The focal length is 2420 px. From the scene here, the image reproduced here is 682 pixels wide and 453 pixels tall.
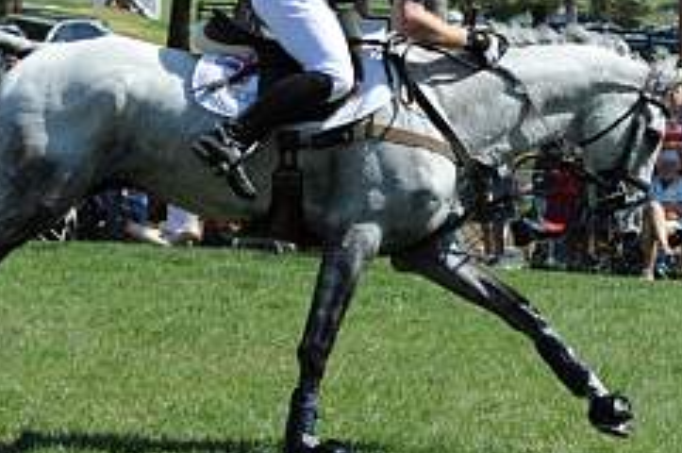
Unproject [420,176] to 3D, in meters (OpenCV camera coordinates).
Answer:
(0.35, -0.22, 10.61)

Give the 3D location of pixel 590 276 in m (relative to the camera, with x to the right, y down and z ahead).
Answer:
(2.18, 0.43, 21.17)

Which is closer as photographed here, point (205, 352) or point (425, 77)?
point (425, 77)

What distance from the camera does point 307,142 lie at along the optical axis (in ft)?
34.5

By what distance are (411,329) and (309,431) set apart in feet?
18.1

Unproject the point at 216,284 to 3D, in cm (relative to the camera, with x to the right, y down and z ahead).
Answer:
(-95, 44, 1843)

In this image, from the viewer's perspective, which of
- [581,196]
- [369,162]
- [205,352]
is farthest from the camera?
[581,196]

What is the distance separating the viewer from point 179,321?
15763 millimetres

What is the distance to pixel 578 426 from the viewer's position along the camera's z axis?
38.4ft

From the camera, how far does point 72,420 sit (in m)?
11.4

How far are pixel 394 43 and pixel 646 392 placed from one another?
3.15 metres

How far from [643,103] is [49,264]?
8.95 m

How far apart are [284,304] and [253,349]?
8.76 ft

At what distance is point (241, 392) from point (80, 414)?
128 centimetres

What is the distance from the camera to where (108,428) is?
11.2 metres

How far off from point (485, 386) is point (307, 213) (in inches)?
105

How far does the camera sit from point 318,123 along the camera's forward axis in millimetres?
10445

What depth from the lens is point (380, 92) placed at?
1057cm

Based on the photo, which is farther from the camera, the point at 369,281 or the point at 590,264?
the point at 590,264

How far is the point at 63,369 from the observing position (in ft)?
43.5

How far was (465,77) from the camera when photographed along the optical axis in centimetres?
1098

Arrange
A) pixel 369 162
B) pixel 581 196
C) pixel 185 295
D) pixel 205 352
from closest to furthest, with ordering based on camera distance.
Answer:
pixel 369 162 → pixel 205 352 → pixel 185 295 → pixel 581 196
